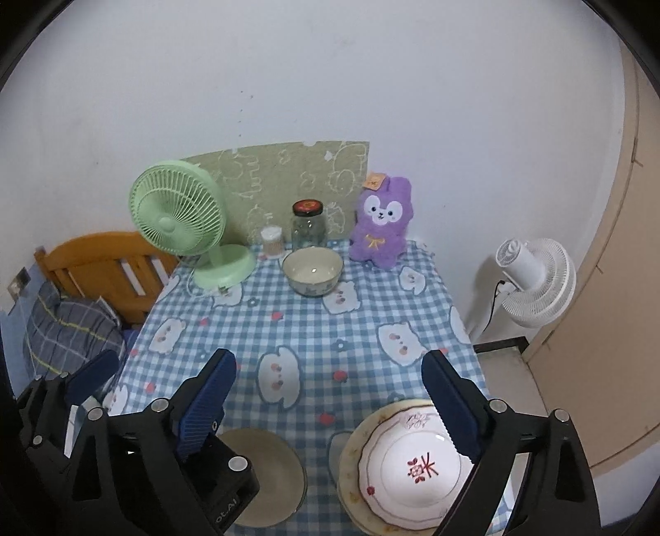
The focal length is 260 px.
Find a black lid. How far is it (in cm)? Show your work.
Position in the image: (305, 207)
Opposite edges: (292, 208), (322, 207)
Apparent span = sqrt((322 - 292)^2 + (208 - 207)^2) = 30 px
Real span ≈ 6.8 cm
Distance from the camera = focal length * real span / apparent span = 260 * 6.8 / 30 = 58.9 cm
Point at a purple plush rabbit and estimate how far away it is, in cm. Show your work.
Position in the image: (383, 211)
Opposite edges: (356, 215), (407, 225)
Apparent span = sqrt((407 - 356)^2 + (225 - 215)^2) = 52 px
Real span ≈ 11.9 cm
Distance from the camera = focal length * real span / apparent span = 260 * 11.9 / 52 = 59.5 cm
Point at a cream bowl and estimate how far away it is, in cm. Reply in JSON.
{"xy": [312, 270], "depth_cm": 55.3}
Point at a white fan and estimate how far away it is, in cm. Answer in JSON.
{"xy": [539, 266], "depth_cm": 53.6}
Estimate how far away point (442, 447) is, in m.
0.27
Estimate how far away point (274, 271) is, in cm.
60.3
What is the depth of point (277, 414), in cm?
34.8
